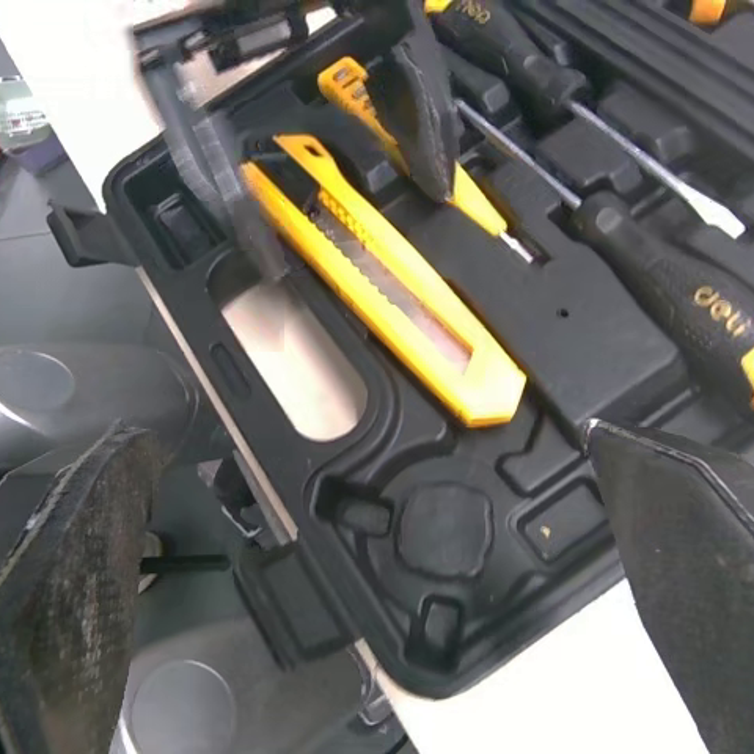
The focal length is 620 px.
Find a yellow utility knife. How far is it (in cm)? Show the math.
Location: (360, 255)
Endpoints: (355, 311), (419, 253)
Size in pixels = √((419 - 355)² + (311 - 253)²) = 86 px
True size ≈ 3.0 cm
Depth = focal length · true size / size in pixels = 620 · 3.0 / 86 = 21.6 cm
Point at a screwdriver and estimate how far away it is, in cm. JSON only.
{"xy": [734, 341], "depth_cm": 17.1}
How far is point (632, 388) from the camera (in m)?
0.182
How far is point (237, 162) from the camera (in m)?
0.183
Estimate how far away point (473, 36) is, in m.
0.241
